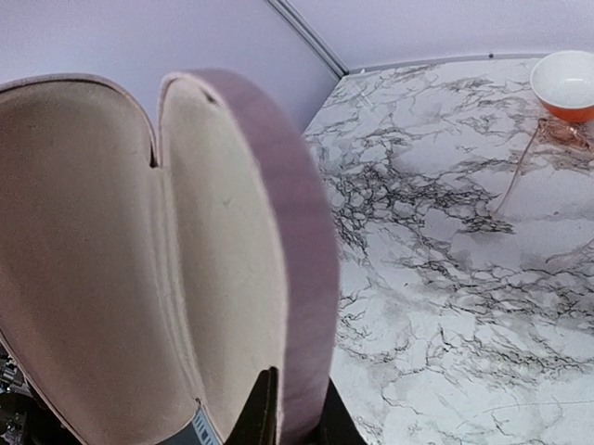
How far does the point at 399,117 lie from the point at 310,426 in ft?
1.852

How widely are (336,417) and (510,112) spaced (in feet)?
1.569

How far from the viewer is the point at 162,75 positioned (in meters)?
0.614

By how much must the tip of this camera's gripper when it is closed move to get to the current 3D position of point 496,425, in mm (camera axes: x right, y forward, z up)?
(189, 116, -137)

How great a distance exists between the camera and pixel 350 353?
36.8 centimetres

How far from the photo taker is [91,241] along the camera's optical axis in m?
0.106

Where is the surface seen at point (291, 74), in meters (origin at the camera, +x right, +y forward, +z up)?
(0.007, 0.775, 0.378)

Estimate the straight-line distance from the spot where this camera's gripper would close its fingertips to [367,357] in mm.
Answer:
294

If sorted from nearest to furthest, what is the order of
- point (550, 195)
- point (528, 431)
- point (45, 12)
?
point (528, 431) → point (550, 195) → point (45, 12)

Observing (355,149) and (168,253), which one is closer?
(168,253)

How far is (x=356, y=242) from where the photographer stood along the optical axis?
0.462 metres

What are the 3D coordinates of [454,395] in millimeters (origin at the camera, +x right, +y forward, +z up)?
(163, 256, -173)

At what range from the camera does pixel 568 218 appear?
0.829 feet

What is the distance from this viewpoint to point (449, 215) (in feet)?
1.219

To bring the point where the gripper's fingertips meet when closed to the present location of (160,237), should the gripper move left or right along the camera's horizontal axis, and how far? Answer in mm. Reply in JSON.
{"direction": "left", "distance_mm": 53}

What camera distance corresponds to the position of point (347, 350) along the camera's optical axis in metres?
0.374

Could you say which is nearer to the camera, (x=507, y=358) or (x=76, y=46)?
(x=507, y=358)

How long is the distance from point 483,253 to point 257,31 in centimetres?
70.1

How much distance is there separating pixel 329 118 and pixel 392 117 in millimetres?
191

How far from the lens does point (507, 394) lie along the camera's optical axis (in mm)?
220

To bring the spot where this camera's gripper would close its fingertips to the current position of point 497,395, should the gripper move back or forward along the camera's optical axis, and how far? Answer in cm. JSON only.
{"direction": "forward", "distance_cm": 13.2}

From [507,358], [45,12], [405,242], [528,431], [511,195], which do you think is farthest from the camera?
[45,12]

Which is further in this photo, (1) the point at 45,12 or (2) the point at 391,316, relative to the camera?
(1) the point at 45,12

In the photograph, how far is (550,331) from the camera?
21.9cm

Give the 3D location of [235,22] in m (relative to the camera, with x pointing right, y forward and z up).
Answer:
(-0.130, 0.666, 0.476)

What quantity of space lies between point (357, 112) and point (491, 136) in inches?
12.70
